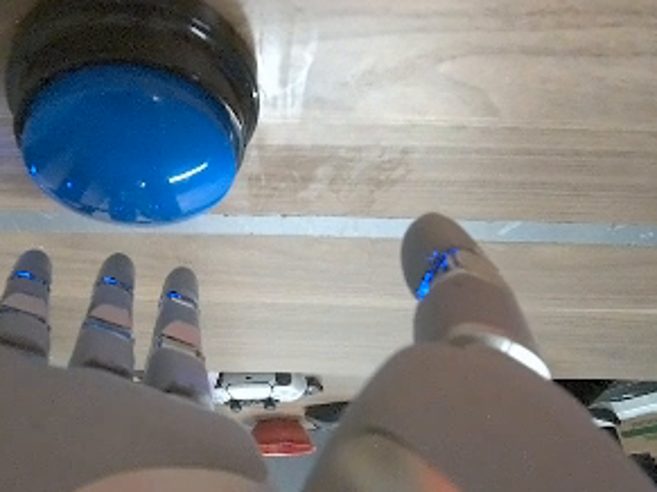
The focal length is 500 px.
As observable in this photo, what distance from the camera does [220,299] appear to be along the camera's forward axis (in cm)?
32.6

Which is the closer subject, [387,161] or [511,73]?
[511,73]

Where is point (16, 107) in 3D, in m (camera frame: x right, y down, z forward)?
(-0.100, -0.042, 0.143)

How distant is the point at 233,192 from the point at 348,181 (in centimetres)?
5.1

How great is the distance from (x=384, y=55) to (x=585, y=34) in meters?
0.060

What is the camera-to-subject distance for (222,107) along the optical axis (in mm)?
146

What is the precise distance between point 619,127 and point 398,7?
0.368 ft

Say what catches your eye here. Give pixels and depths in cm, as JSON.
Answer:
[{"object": "button", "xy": [129, 132], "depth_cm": 13.7}]

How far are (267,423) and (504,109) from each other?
0.927 m

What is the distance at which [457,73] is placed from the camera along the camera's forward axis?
18.6cm

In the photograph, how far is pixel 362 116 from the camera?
7.75 inches

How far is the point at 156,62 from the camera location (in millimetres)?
132

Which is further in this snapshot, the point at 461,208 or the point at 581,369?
the point at 581,369

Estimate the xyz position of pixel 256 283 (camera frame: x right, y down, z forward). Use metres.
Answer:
(-0.047, 0.022, 0.310)

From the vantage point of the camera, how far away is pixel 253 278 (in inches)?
11.97

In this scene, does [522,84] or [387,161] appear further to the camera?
[387,161]

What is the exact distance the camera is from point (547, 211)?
0.274m

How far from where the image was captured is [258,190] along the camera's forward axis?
228mm
